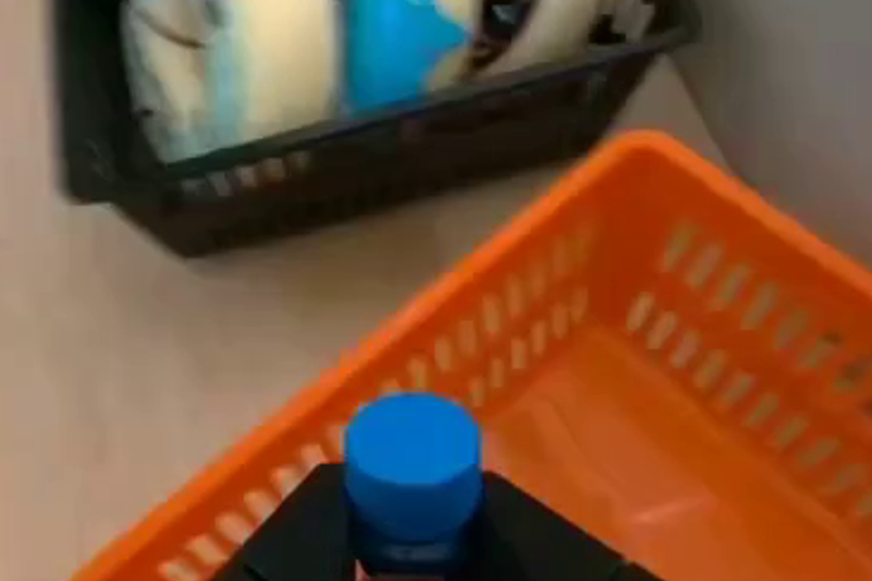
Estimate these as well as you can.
> In the real world, how wide is the blue cap in cm?
Best guess: 1.5 cm.
> Camera-wise, the blue cap or the orange basket, which is closer?
The blue cap is the nearer one.
> Estimate the true distance between the orange basket seen at column 703, row 407 and the blue cap seen at column 409, row 467. Measure in cm.
About 12.6 cm apart.
